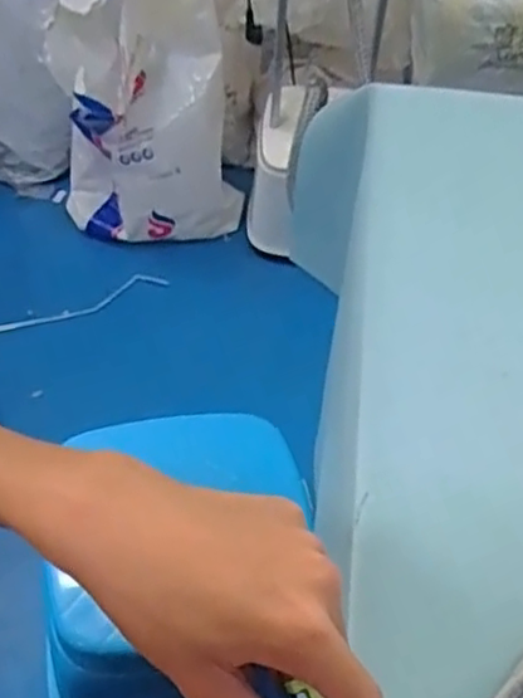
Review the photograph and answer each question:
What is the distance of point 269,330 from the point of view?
1.62 metres

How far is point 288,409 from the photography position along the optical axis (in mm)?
1477

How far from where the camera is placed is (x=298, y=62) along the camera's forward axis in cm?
190.2

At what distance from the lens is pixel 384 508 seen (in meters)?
0.48

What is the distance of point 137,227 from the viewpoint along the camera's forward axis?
1.74 meters

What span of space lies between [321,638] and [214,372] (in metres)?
1.30

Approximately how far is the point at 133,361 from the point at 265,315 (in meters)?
0.29

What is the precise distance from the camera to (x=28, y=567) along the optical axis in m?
1.20

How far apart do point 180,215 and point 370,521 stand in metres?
1.31

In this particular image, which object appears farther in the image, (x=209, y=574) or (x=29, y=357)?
(x=29, y=357)

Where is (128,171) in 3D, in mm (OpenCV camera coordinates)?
(-279, -360, 1695)

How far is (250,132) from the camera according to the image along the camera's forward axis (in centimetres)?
197.2

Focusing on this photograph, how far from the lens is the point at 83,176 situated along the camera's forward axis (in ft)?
5.91

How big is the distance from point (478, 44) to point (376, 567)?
1231 mm

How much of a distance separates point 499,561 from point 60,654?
0.46m

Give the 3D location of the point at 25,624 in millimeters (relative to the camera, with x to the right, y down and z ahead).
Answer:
(-362, 423, 1160)

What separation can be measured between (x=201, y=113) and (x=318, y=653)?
58.25 inches

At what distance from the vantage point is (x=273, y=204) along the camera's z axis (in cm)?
168.7

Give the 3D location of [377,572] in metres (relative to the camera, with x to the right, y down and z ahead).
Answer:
(0.070, 0.136, 0.468)
